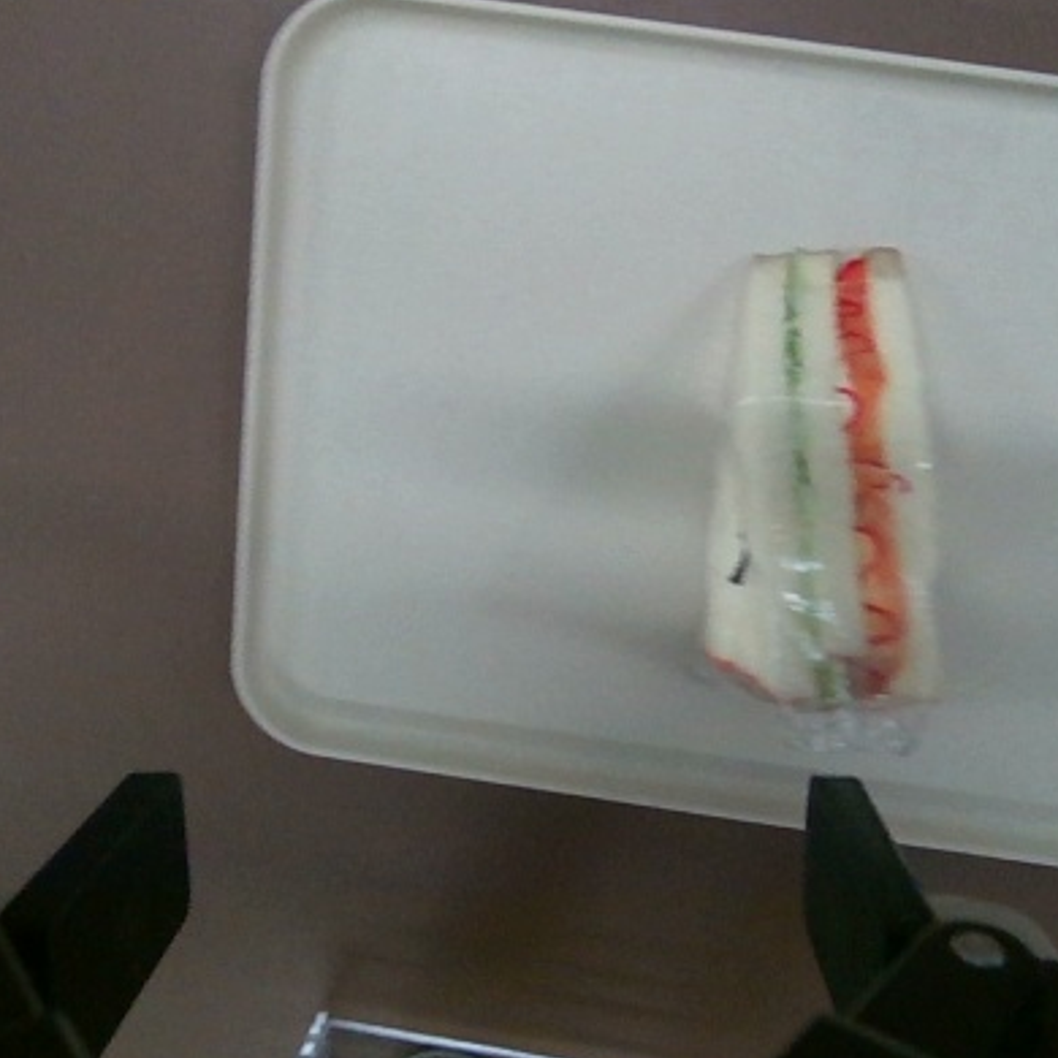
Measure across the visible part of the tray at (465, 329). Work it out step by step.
Real size ≈ 27.1 cm
Edge pixels: (771, 823), (874, 52)
Apparent size = sqrt((874 - 771)^2 + (823 - 52)^2) = 778 px
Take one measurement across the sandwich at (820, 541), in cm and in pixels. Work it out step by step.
Real size ≈ 14.1 cm
Edge pixels: (815, 254), (823, 712)
Apparent size = sqrt((823 - 815)^2 + (712 - 254)^2) = 458 px
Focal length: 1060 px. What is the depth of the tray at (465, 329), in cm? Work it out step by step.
Distance = focal length * real size / apparent size = 1060 * 27.1 / 778 = 36.9 cm
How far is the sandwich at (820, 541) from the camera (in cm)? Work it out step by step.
Distance = focal length * real size / apparent size = 1060 * 14.1 / 458 = 32.6 cm
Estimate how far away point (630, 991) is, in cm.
41.6
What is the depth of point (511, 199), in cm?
34.2
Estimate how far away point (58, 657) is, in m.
0.40
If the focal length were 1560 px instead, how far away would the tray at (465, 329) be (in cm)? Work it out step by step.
Distance = focal length * real size / apparent size = 1560 * 27.1 / 778 = 54.3 cm
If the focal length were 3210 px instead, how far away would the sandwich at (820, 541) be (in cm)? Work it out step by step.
Distance = focal length * real size / apparent size = 3210 * 14.1 / 458 = 98.8 cm
